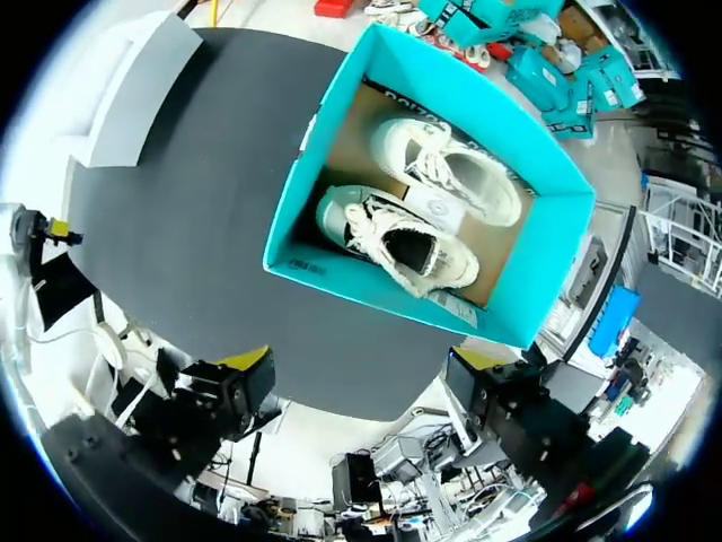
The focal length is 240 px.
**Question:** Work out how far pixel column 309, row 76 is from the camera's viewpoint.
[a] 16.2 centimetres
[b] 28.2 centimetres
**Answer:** [b]

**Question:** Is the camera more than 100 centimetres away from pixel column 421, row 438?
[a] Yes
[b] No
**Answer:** [a]

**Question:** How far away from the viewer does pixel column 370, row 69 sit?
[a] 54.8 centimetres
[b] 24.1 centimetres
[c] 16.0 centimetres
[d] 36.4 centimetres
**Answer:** [b]

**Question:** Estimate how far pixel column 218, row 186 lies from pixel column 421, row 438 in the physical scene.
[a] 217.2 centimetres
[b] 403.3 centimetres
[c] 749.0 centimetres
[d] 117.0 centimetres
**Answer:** [a]

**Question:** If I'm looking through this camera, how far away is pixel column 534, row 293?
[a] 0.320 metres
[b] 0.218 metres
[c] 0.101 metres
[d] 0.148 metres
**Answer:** [a]

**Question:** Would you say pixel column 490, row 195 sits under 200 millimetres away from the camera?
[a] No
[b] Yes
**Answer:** [a]

